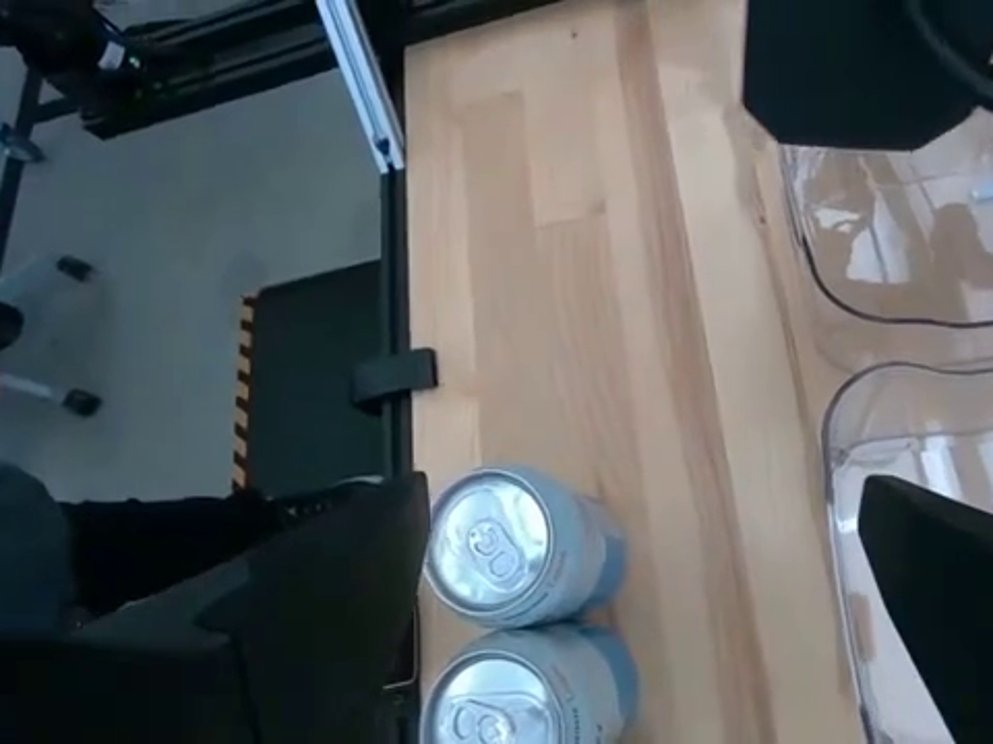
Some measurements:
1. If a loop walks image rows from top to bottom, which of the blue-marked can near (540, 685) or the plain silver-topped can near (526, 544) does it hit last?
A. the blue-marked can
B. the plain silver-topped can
A.
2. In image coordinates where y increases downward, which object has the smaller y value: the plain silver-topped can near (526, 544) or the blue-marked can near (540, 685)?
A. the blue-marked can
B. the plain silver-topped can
B.
